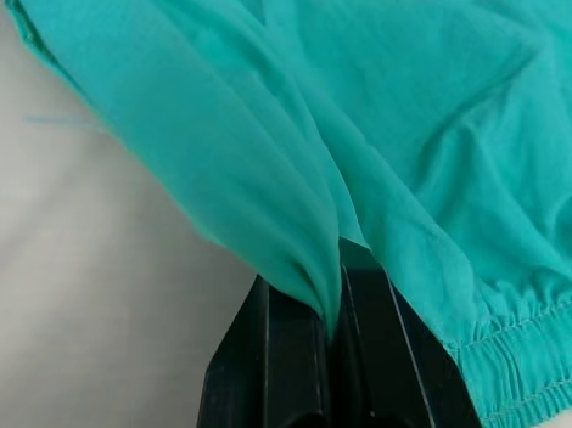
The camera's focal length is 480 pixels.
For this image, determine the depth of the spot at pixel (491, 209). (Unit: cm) About 12.1 cm from the camera.
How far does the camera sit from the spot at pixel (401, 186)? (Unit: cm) That's 11.8 cm.
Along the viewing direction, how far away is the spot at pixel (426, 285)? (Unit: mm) It's roughly 110 mm from the lens.
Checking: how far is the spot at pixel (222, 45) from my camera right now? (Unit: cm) It's about 12.5 cm away.
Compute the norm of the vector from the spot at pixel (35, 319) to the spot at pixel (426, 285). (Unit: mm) Estimated: 98 mm.
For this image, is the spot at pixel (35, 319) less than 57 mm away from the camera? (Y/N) N.
